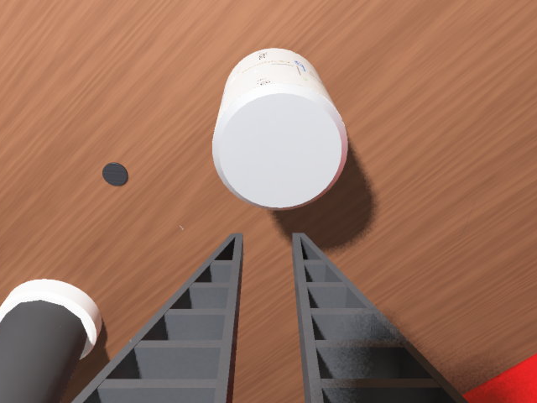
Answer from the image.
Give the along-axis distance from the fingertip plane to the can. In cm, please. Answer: 9.4
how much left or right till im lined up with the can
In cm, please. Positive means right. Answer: +0.6
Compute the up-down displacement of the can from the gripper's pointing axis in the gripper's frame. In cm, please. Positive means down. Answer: -1.2
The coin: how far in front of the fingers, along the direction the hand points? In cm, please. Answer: 20.2
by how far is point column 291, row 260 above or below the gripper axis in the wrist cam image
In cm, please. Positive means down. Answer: +14.3
